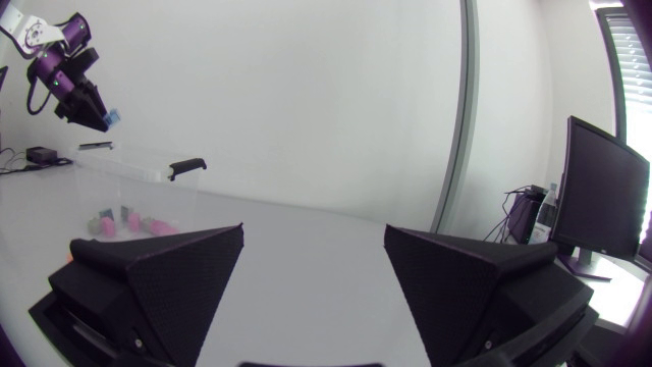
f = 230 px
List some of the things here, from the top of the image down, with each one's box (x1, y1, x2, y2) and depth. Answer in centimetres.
1. gray object: [430, 0, 479, 232]; 61.3 cm
2. pink object: [127, 213, 140, 232]; 27.9 cm
3. pink object: [150, 220, 178, 235]; 29.3 cm

